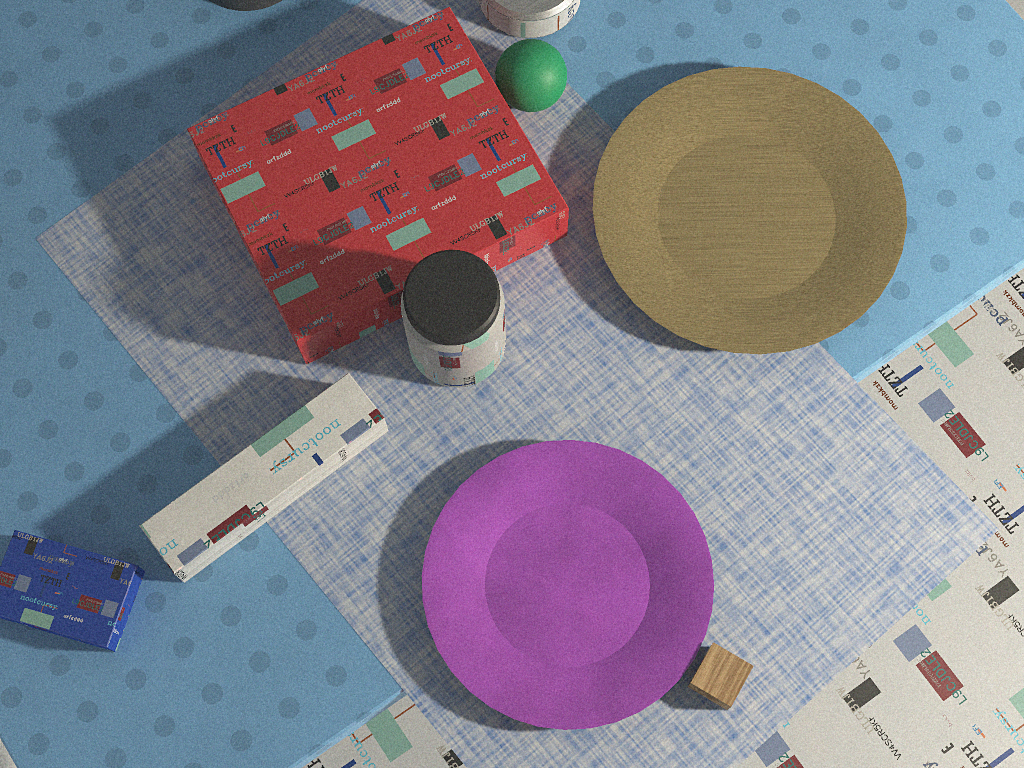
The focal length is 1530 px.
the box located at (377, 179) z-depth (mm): 1147
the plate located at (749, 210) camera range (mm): 1190
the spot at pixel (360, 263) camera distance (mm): 1126
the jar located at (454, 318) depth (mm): 1056
